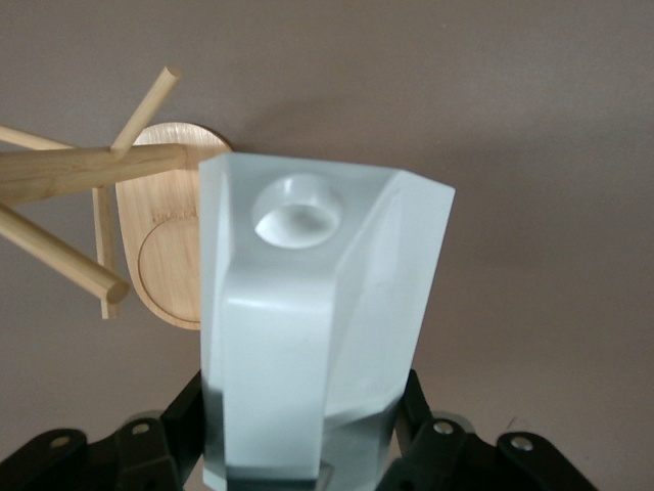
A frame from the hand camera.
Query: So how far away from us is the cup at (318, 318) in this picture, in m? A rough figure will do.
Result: 0.09 metres
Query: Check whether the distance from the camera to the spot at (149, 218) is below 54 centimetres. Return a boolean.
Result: True
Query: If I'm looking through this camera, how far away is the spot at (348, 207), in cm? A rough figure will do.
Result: 11 centimetres
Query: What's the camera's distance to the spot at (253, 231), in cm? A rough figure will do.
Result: 10 centimetres
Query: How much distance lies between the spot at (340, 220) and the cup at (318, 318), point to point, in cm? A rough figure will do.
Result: 3 centimetres
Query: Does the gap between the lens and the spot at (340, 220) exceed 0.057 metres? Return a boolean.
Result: True
